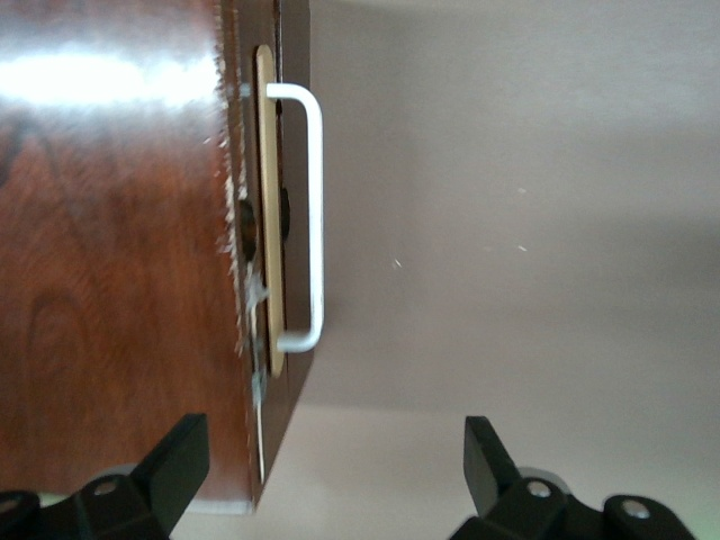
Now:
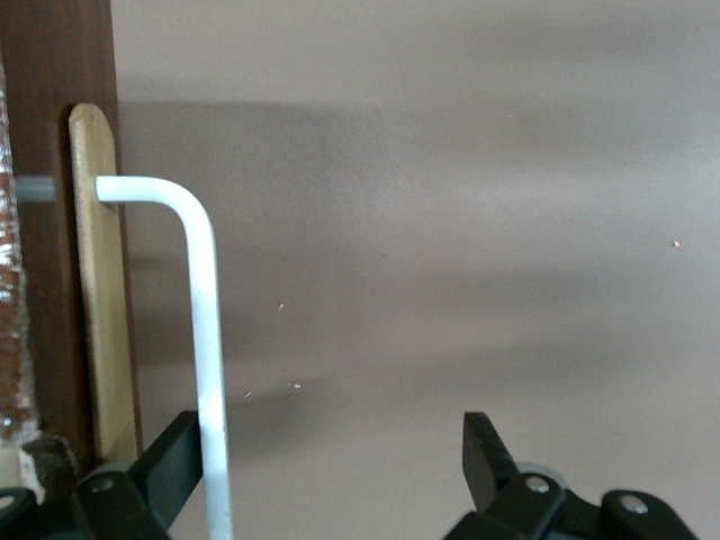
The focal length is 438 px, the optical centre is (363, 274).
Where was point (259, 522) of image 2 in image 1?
[477, 330]
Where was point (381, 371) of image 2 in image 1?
[587, 243]
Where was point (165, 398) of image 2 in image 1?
[434, 236]
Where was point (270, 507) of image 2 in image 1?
[486, 323]
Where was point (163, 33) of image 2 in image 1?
out of view
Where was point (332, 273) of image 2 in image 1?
[567, 164]
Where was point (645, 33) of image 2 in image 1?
out of view
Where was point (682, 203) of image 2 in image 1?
out of view
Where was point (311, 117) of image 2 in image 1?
[578, 35]
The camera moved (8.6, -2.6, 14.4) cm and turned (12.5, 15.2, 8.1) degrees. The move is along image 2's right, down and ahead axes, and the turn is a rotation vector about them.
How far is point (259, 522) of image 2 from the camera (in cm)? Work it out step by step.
Same point in image 1: (477, 330)
Lens distortion: small
With the camera's turn undone = (477, 330) rotated by (-12.5, -15.2, -8.1) degrees = (375, 419)
Disparity in x = 375 - 259 = 116 px
Pixels from centre = 375 - 363 = 12 px
Depth = (focal length · move right - pixels from centre · move ahead) / disparity = (438 · 8.6 - 12 · 14.4) / 116 = (3766.8 - 172.8) / 116 = 3594 / 116 = 31.0 cm
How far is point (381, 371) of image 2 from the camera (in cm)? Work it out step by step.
Same point in image 1: (587, 243)
Lens distortion: small
With the camera's turn undone = (587, 243) rotated by (-12.5, -15.2, -8.1) degrees = (456, 317)
Disparity in x = 456 - 381 = 75 px
Pixels from centre = 456 - 363 = 93 px
Depth = (focal length · move right - pixels from centre · move ahead) / disparity = (438 · 8.6 - 93 · 14.4) / 75 = (3766.8 - 1339.2) / 75 = 2427.6 / 75 = 32.4 cm
